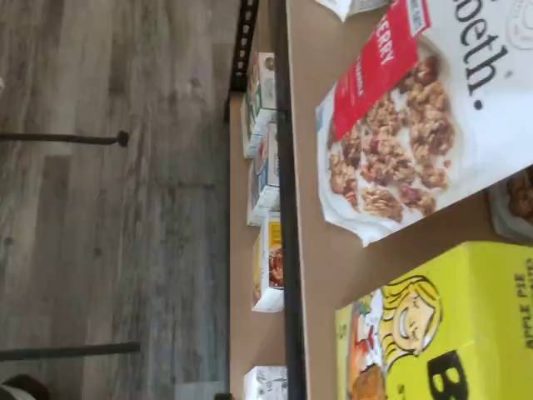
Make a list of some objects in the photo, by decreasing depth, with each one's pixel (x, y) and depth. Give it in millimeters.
1. white box: [259, 108], 922 mm
2. white box: [263, 174], 903 mm
3. white box: [267, 257], 817 mm
4. white granola bag: [435, 110], 249 mm
5. yellow snack box: [457, 326], 194 mm

